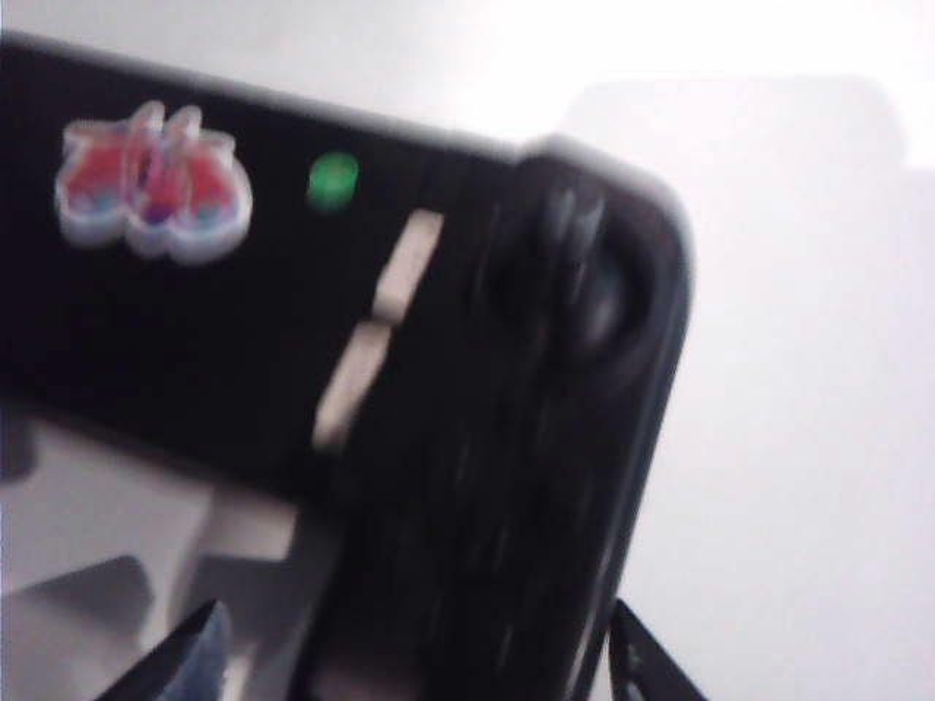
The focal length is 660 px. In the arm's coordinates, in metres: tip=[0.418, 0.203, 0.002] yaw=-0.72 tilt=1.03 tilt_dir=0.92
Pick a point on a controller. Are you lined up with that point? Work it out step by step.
Controller: pixel (414, 335)
Going straight down, the gripper lands at: (413, 606)
Gap right in the picture ≈ -0.002 m
Gap up in the picture ≈ 0.041 m
Picture right, in the arm's axes = (cos(yaw), sin(yaw)) = (cos(-0.72), sin(-0.72)) = (0.752, -0.659)
Picture up, in the arm's axes = (-sin(yaw), cos(yaw)) = (0.659, 0.752)
Move = gap right × picture right + gap up × picture up = -0.002 × (0.752, -0.659) + 0.041 × (0.659, 0.752) = (0.026, 0.032) m
New position = tip + move = (0.418, 0.203) + (0.026, 0.032) = (0.444, 0.235) m
Distance to move = √(0.026² + 0.032²) = 0.041 m
Lined up (within 0.02 m)? 0.041 ≥ 0.02, so no
